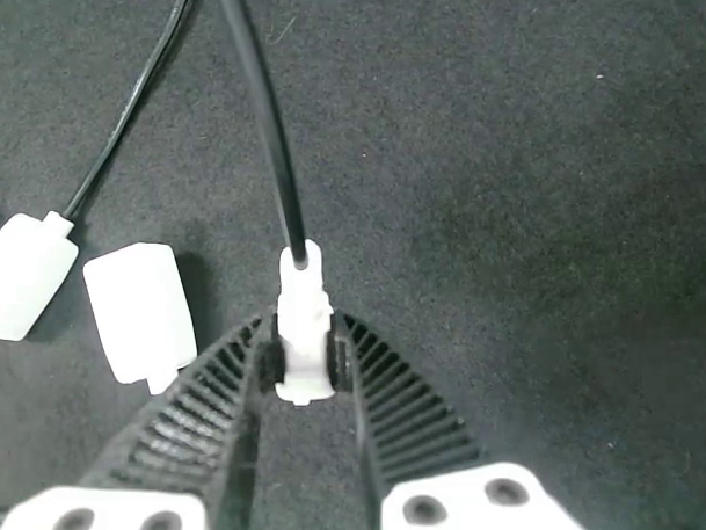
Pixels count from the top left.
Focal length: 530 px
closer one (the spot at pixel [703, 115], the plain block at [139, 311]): spot at pixel [703, 115]
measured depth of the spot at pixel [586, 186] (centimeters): 17.2
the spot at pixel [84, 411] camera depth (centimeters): 21.7
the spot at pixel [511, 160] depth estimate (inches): 7.1
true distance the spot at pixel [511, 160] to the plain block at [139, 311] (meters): 0.142
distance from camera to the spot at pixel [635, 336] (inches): 6.4
